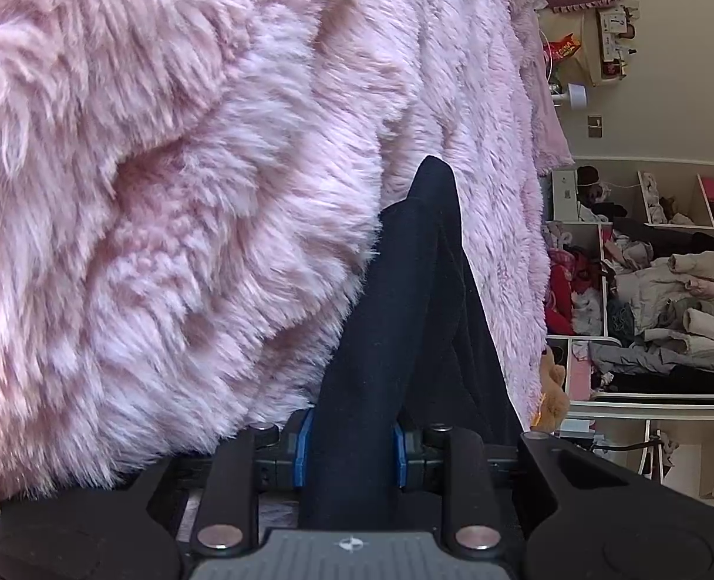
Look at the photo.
**Question:** Find the shaggy pink fur bedspread and give the pixel.
**Answer:** x=143, y=178

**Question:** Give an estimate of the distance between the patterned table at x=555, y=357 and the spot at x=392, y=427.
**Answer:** I'd need a view that shows the patterned table, and this one doesn't.

